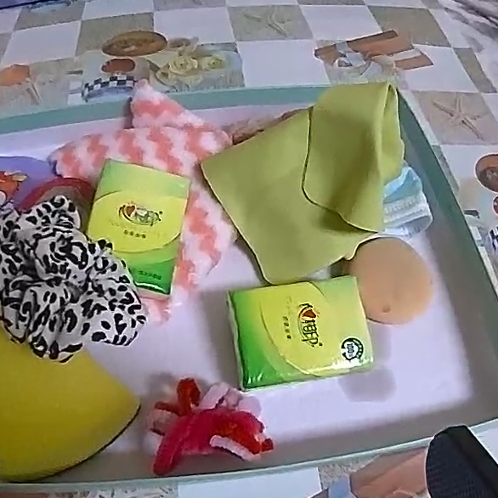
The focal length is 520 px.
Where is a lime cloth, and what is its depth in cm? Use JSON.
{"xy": [302, 190], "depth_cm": 25.9}
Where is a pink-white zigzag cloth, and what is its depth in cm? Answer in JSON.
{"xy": [169, 140], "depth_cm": 29.3}
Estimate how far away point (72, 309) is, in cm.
21.6
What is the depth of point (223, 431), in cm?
21.6
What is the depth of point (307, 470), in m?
0.231
